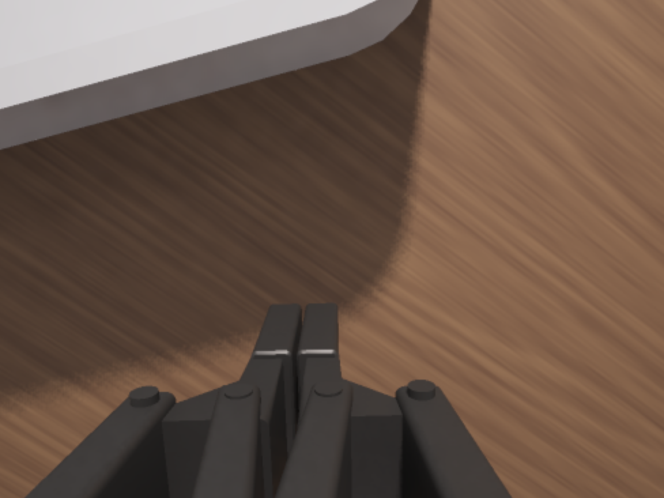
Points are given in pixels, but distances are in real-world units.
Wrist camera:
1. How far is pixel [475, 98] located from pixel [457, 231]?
Roughly 1.7 inches
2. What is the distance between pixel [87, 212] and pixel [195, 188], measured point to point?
Roughly 1.4 inches
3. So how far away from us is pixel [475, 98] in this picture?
Roughly 7.0 inches
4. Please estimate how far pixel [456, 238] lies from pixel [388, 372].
Roughly 2.0 inches
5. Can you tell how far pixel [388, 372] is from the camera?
Roughly 7.7 inches
